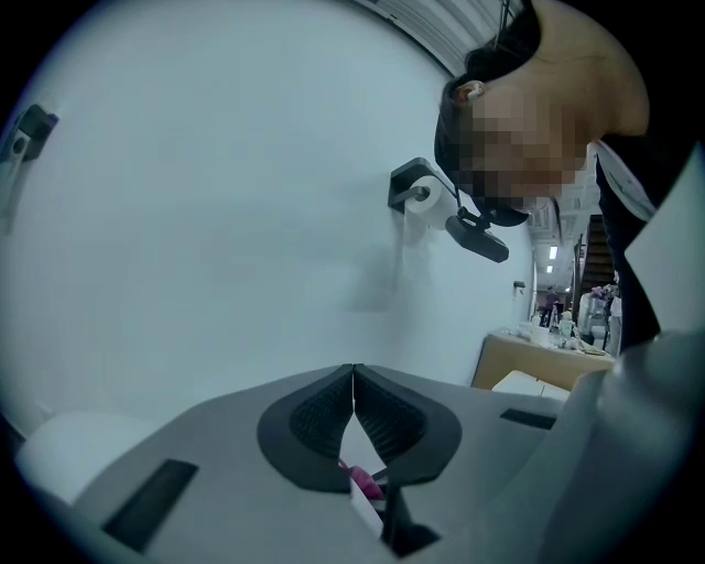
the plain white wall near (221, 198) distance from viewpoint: 211 millimeters
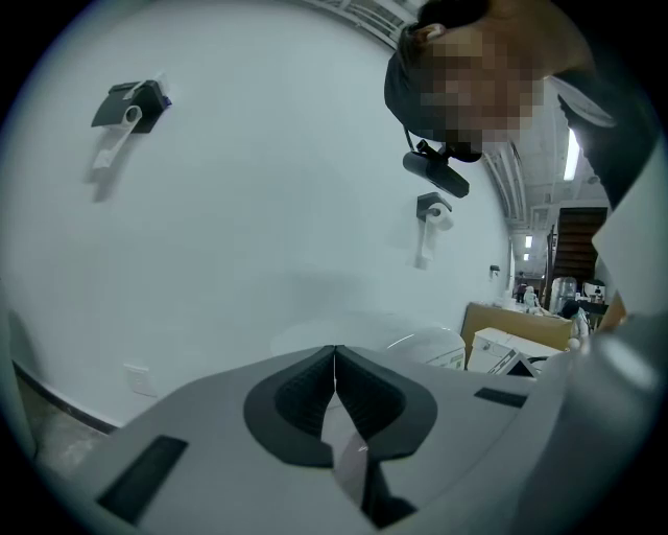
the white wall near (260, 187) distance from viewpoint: 343 millimeters
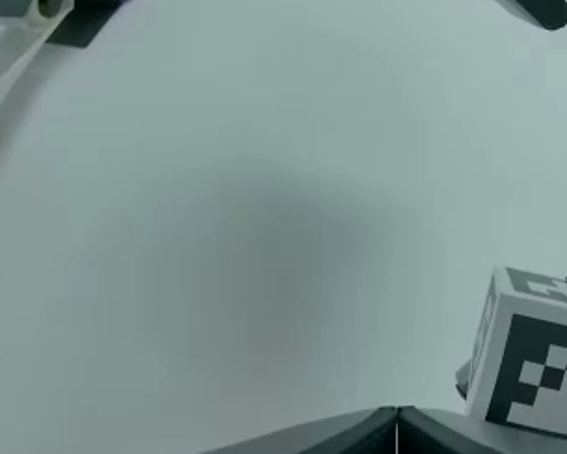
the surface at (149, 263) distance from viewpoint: 290 millimeters
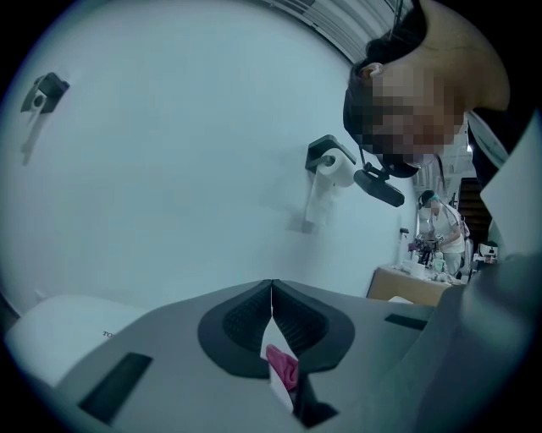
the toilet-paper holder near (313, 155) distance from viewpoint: 409 millimeters
